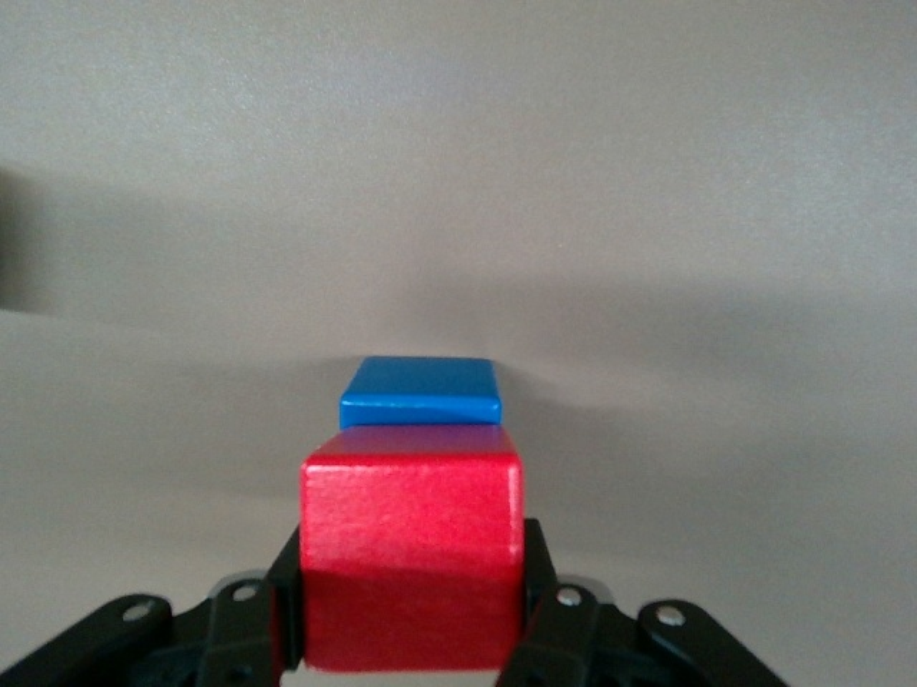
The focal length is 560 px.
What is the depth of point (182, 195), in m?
0.195
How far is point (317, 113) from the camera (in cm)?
18.8
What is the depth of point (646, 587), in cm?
23.0
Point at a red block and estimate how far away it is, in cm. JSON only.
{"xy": [411, 525], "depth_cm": 12.2}
